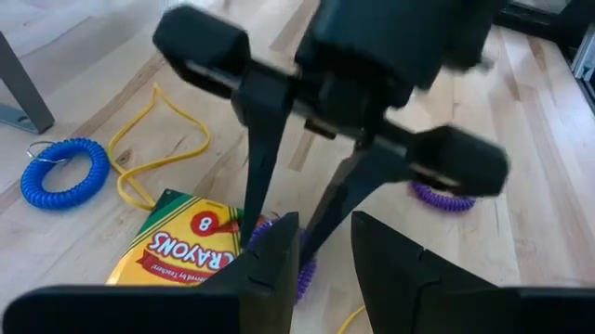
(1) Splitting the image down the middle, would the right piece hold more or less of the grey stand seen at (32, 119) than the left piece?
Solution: less
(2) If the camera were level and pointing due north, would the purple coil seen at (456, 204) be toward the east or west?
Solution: east
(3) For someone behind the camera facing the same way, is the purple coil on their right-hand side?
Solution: yes
